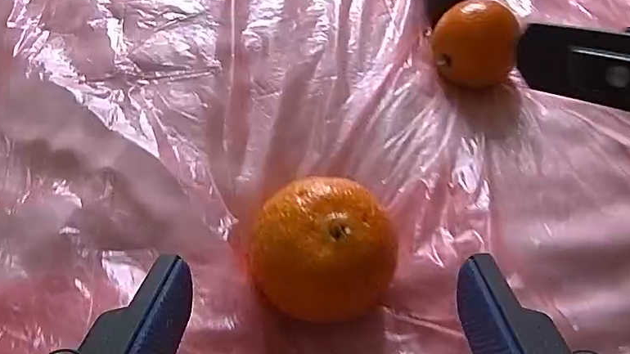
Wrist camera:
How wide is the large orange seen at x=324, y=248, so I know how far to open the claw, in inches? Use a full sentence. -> The estimated width of the large orange seen at x=324, y=248 is 1.7 inches.
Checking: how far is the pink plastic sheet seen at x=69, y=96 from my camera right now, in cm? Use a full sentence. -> Looking through the camera, the pink plastic sheet seen at x=69, y=96 is about 17.1 centimeters away.
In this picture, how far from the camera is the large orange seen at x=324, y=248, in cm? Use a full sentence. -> Measured from the camera, the large orange seen at x=324, y=248 is 13.7 centimeters away.
